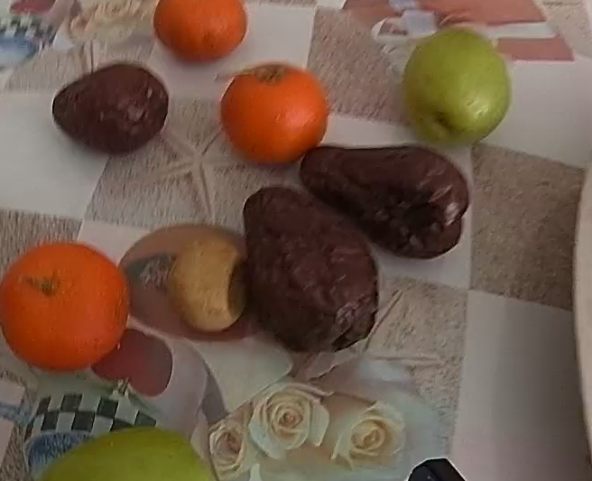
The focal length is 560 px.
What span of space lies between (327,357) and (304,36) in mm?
133

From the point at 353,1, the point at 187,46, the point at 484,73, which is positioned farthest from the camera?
the point at 353,1

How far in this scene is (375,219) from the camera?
0.160m

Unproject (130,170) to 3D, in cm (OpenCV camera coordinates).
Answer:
(-5.8, -2.6, 19.0)

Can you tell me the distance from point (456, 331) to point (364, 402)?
3.6cm

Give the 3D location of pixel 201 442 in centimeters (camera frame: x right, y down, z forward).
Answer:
(-2.5, 5.6, 14.6)

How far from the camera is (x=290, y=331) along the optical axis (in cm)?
13.9

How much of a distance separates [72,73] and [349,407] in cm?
17.2

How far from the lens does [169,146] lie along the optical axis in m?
0.195

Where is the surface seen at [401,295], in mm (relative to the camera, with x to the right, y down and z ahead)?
(33, 16, 169)

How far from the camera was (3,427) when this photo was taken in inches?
5.72

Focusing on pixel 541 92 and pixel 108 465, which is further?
pixel 541 92

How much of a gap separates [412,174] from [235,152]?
6.9cm

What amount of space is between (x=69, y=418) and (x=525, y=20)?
9.56 inches

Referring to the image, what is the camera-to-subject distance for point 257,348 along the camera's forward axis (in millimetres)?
160

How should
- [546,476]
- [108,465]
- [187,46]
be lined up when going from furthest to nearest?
[187,46] > [546,476] > [108,465]

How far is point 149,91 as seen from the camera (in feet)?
0.578

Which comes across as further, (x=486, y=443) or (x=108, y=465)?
(x=486, y=443)

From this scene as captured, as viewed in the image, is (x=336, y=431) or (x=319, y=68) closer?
(x=336, y=431)

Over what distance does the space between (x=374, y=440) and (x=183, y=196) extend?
10.0 centimetres

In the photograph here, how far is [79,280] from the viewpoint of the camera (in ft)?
0.453

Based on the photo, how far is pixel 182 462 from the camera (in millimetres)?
120

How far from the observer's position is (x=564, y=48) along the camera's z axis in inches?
8.53
